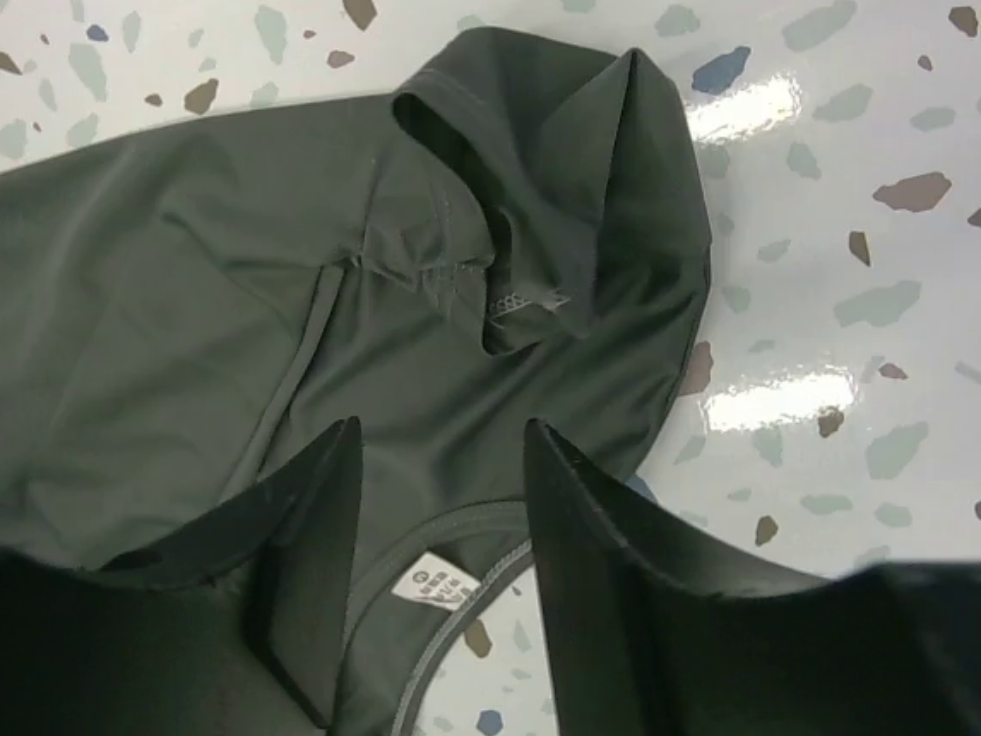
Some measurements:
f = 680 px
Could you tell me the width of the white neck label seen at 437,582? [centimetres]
Approximately 2.7 centimetres.

